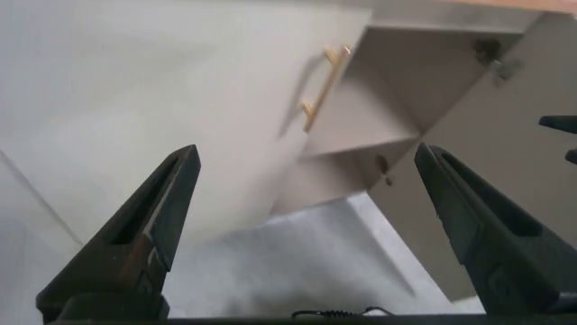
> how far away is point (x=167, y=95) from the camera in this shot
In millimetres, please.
Approx. 286mm
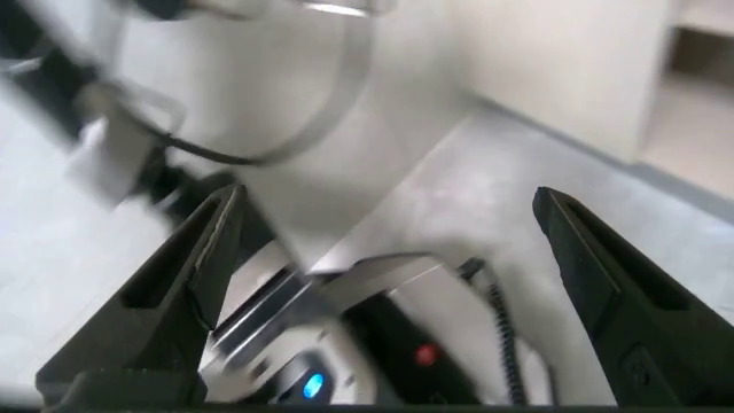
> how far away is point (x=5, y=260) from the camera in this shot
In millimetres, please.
Approx. 560mm
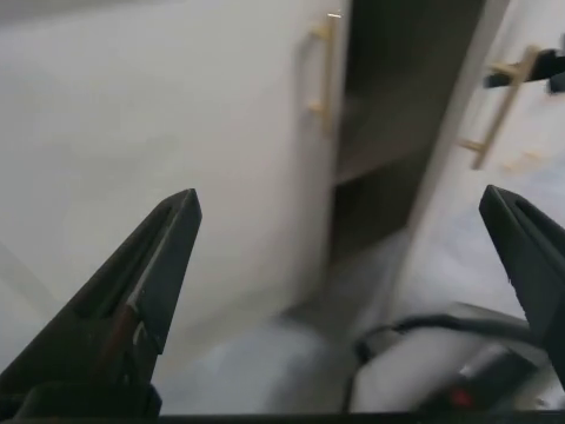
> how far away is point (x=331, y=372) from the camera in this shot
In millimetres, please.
Approx. 797mm
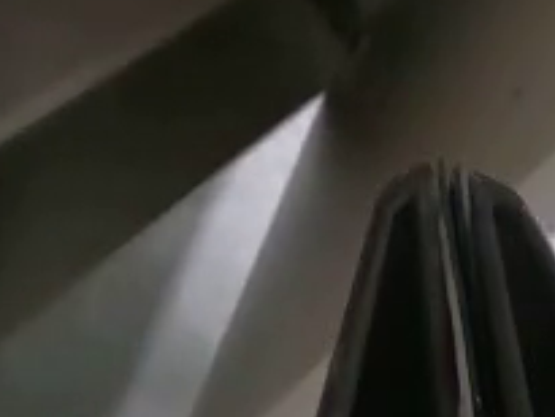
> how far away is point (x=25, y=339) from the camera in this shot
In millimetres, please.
Approx. 711mm
